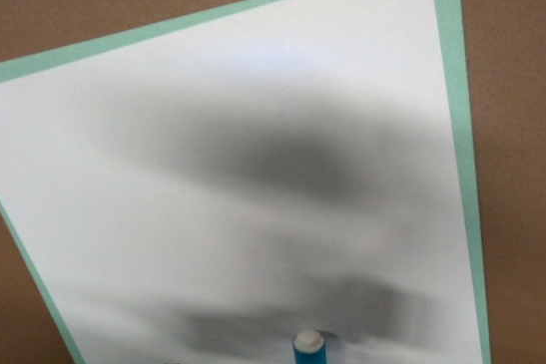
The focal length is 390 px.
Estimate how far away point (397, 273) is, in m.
0.19
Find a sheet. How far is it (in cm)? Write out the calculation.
Pixel: (244, 178)
Edges: (25, 261), (479, 223)
Apparent size = sqrt((479 - 25)**2 + (261 - 223)**2) = 456 px
Physical size ~ 22.5 cm
Distance = focal length * physical size / apparent size = 390 * 22.5 / 456 = 19.2 cm
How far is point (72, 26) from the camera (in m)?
0.16
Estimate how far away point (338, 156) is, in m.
0.17
